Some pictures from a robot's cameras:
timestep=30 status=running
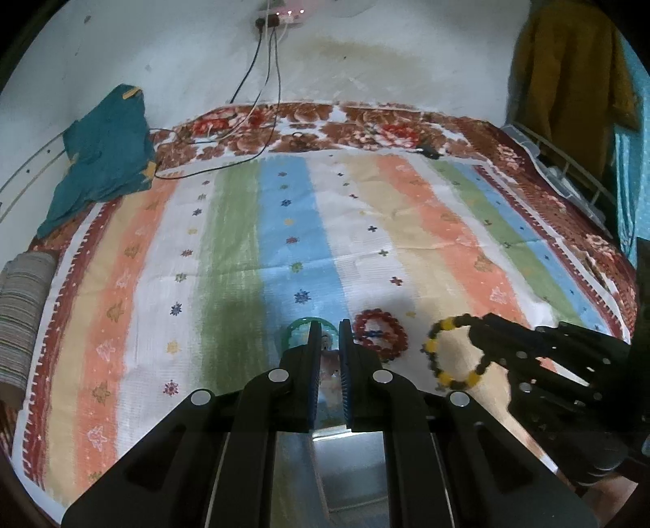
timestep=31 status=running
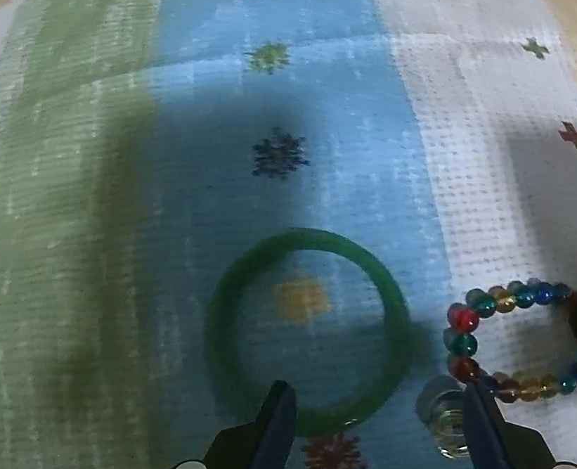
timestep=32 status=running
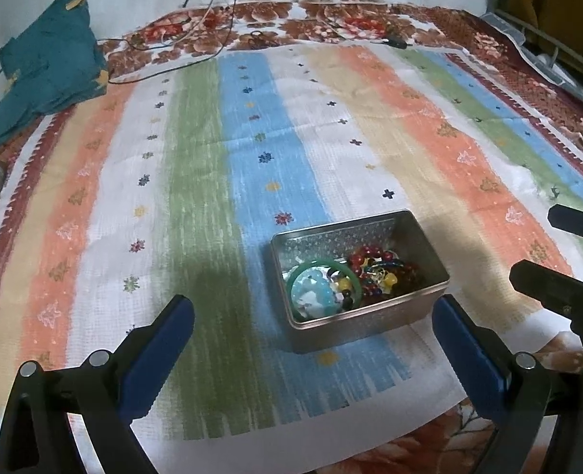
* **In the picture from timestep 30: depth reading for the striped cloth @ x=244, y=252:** 39.4 centimeters
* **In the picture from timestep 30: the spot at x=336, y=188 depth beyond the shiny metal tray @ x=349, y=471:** 33.9 centimeters
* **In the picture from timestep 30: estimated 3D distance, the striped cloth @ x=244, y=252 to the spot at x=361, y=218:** 22.3 centimeters
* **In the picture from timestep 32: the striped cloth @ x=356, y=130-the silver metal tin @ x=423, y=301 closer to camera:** the silver metal tin
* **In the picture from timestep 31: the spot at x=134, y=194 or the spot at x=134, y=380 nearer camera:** the spot at x=134, y=380
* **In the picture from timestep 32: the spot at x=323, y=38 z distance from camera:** 73.6 centimeters
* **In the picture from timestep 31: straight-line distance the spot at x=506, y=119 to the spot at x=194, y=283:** 15.3 centimeters
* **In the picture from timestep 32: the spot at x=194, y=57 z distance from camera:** 67.1 centimeters
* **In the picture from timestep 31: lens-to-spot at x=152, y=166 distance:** 17.3 centimeters
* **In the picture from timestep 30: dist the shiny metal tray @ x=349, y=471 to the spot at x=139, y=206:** 66.2 centimeters
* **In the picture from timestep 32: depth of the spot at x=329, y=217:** 35.9 centimeters
